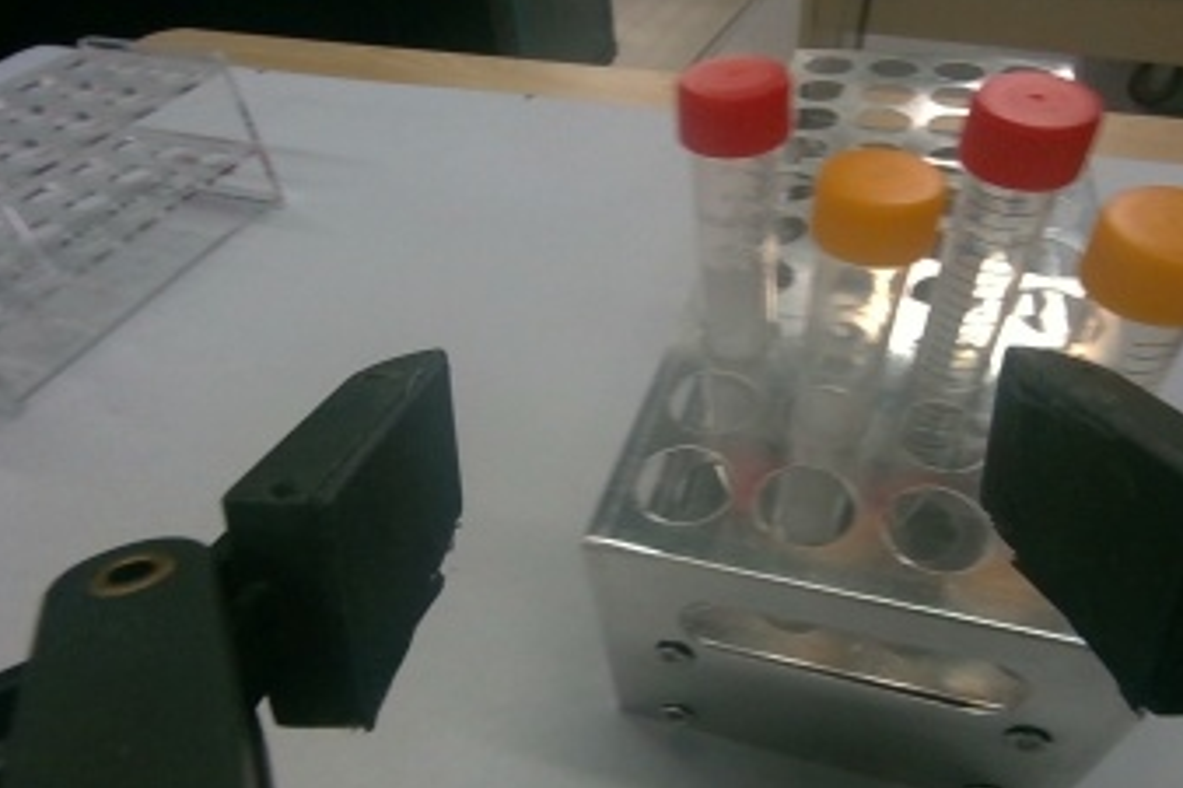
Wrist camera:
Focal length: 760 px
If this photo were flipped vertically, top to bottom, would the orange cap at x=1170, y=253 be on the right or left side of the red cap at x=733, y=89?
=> Right.
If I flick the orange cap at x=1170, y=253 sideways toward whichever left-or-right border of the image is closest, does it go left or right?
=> Right.
